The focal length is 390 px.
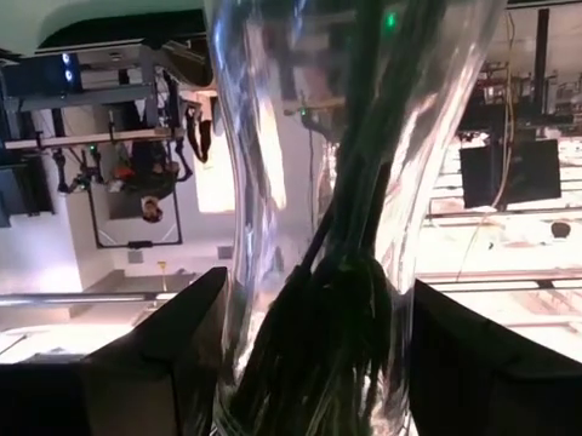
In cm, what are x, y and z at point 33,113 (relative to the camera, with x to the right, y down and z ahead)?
(-200.4, -81.7, 292.5)

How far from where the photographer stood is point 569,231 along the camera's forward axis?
376.7 centimetres

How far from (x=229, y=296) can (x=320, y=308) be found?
0.075 ft

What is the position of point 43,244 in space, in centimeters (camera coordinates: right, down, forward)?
(-267.5, 28.0, 406.5)

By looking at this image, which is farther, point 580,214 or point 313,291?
point 580,214

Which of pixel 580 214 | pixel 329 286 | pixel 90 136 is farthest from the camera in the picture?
pixel 580 214

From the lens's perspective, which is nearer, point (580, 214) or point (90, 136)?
point (90, 136)

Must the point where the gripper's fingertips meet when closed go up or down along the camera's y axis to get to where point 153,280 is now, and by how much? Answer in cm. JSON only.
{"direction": "down", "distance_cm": 65.1}

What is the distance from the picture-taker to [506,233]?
3.788m

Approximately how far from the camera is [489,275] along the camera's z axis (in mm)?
3868

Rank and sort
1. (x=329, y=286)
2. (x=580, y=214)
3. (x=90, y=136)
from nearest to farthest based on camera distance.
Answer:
(x=329, y=286)
(x=90, y=136)
(x=580, y=214)

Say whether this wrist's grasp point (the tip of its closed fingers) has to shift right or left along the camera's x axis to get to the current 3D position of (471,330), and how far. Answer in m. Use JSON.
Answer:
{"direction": "right", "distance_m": 0.028}

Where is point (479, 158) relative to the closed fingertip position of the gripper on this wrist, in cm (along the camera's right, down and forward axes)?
(144.1, -48.1, 298.1)

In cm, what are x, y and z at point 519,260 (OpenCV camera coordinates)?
(217.6, 41.1, 384.4)

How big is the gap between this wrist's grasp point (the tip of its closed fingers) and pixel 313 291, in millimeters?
28

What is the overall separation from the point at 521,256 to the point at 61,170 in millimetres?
4263

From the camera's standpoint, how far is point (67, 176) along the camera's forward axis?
10.939 feet

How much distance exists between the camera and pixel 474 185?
3.125 m

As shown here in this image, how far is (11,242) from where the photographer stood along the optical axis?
4.070m

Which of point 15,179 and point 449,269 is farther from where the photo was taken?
point 449,269

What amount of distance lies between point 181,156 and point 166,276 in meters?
1.414

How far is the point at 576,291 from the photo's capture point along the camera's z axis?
150.47 inches

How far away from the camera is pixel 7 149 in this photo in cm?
296.3

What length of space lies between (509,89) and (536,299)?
1.960 m

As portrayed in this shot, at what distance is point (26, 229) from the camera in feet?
13.243

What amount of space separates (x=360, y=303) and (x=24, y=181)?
3.861 meters

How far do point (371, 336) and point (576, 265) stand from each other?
4.638 m
